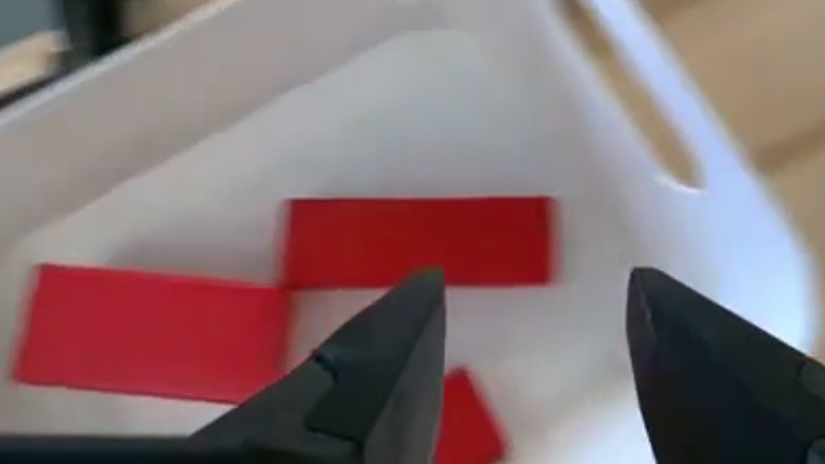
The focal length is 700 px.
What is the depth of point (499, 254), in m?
0.194
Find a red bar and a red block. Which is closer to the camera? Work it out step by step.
Red bar: pixel (471, 447), depth ≈ 18.9 cm
Red block: pixel (132, 334), depth ≈ 16.9 cm
Depths: 16.9 < 18.9
Closer to the camera: red block
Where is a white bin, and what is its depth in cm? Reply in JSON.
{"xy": [385, 76], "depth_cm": 21.9}
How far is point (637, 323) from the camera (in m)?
0.100
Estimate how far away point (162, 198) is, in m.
0.208
